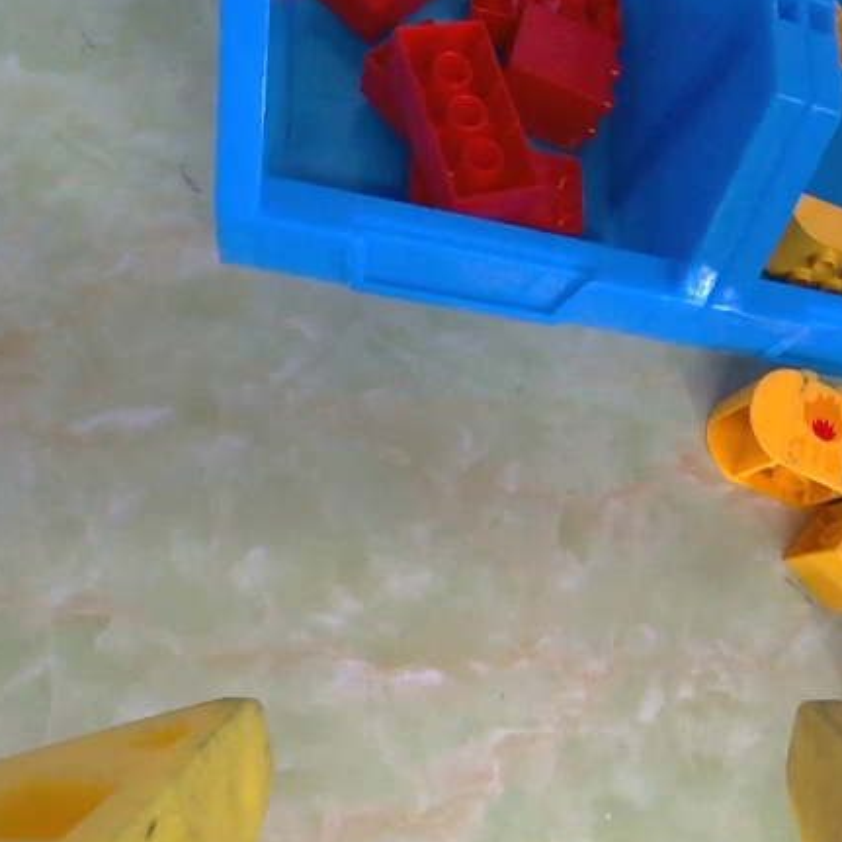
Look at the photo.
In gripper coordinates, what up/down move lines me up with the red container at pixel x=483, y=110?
up 4.8 cm
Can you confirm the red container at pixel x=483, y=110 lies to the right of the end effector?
no
